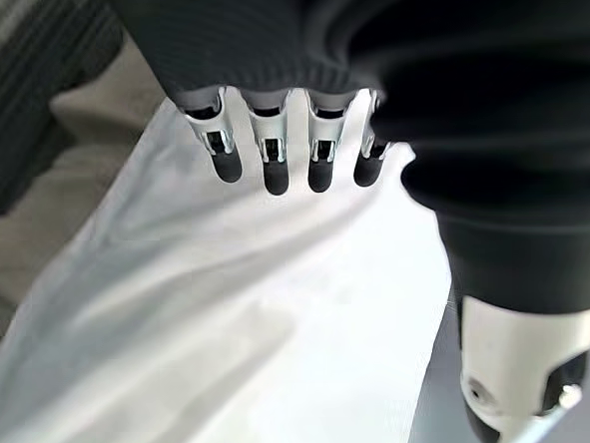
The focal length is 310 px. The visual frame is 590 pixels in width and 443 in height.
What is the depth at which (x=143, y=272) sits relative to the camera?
0.233m

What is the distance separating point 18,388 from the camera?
0.213 meters

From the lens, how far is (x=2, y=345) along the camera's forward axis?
0.246 m

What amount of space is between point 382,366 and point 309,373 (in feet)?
0.263

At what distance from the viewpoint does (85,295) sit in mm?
228

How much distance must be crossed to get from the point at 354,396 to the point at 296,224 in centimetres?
17.4

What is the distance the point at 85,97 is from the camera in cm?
39.2

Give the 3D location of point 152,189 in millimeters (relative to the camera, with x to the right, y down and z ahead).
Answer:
(-117, -26, 260)

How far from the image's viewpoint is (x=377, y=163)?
0.157m

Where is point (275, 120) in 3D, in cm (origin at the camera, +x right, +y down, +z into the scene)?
(-0.8, -4.2, 13.5)

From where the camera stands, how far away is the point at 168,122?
0.275 meters

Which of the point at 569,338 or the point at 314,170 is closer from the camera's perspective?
the point at 569,338

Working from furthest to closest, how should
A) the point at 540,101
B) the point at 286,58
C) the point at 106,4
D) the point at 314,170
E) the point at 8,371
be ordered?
the point at 106,4 > the point at 8,371 > the point at 314,170 > the point at 286,58 > the point at 540,101

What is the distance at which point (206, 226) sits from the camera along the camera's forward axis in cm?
24.7

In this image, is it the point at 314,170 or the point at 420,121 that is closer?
the point at 420,121

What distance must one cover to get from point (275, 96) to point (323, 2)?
0.196 feet

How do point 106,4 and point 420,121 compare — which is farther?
point 106,4

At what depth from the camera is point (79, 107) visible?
1.264 feet

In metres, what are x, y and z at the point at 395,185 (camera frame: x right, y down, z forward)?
(0.099, -0.035, 0.310)

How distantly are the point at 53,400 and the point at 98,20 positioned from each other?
0.684m

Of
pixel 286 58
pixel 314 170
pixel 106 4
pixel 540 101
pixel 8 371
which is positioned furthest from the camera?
pixel 106 4

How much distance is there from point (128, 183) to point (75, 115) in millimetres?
189

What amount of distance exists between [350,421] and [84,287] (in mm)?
255
